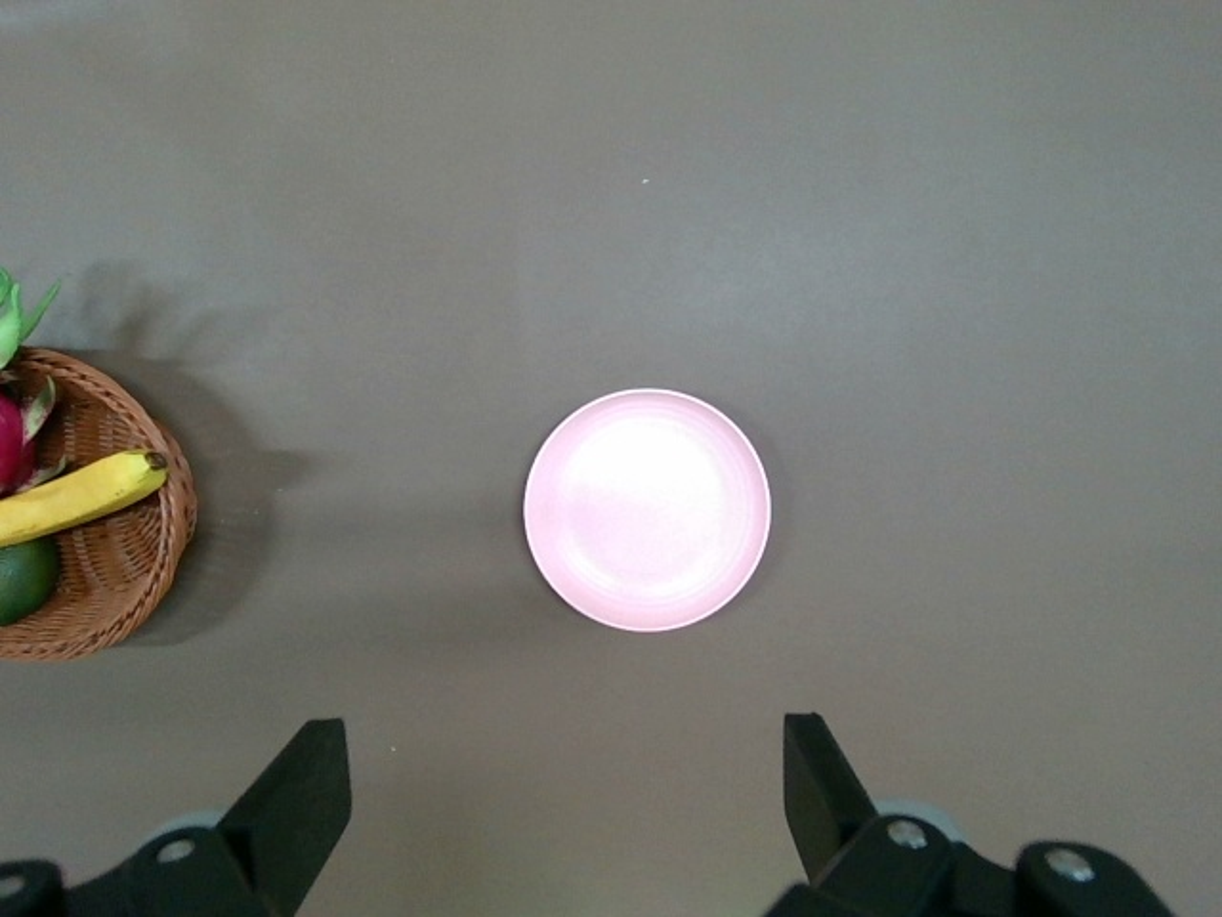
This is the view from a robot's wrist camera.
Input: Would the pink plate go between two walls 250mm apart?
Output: yes
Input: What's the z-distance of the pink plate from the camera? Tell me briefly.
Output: I'd estimate 609mm.
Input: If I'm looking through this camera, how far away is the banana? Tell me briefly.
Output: About 536mm from the camera.
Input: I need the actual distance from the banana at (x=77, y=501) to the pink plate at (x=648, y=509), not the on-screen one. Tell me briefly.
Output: Around 427mm, point to point.
